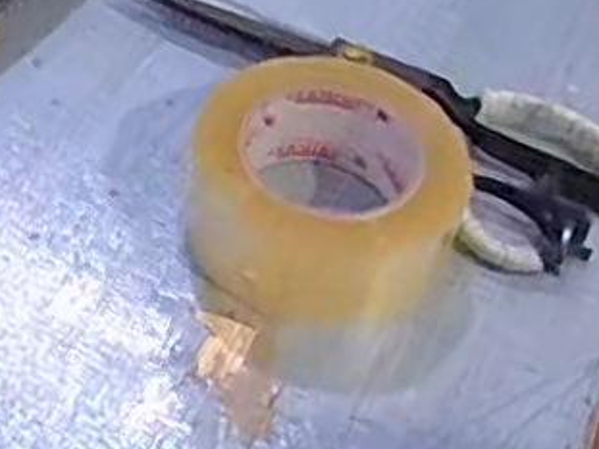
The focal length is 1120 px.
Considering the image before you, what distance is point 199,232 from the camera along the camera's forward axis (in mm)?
493

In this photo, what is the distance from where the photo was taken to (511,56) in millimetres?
779

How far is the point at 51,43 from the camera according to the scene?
579mm

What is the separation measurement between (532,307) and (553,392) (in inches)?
1.73

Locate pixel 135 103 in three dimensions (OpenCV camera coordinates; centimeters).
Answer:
(-8.4, -6.2, 57.1)

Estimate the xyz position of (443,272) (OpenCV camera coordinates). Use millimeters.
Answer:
(64, 21, 514)

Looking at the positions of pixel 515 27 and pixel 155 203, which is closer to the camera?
pixel 155 203

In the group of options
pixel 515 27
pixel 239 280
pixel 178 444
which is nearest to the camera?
pixel 178 444

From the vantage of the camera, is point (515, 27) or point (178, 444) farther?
point (515, 27)

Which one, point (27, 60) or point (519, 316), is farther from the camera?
point (27, 60)

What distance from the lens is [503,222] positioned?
0.535m

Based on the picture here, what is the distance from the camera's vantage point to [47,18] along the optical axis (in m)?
0.585

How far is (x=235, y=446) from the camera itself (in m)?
0.444

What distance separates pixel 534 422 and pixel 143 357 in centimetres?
16.2

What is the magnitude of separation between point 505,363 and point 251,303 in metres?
0.111

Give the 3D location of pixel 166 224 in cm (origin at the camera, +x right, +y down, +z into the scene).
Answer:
(-6.1, 0.0, 51.1)

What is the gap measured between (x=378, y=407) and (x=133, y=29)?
0.827ft

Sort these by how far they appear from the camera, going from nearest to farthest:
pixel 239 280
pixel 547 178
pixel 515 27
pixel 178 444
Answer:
pixel 178 444 → pixel 239 280 → pixel 547 178 → pixel 515 27

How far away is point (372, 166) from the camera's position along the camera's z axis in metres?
0.536

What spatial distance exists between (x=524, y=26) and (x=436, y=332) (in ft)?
1.070

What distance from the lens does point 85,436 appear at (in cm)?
43.6

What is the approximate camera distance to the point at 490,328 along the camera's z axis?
1.653 feet

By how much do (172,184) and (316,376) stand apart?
11.7 cm
